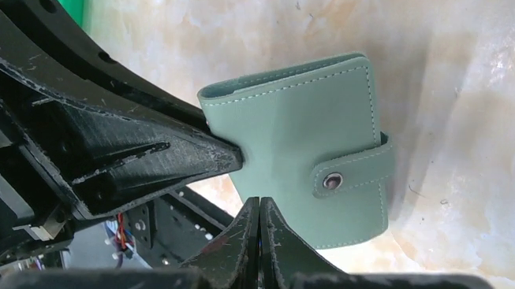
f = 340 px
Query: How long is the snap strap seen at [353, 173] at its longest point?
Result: 40 millimeters
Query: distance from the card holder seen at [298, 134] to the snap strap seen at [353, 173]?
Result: 33 millimeters
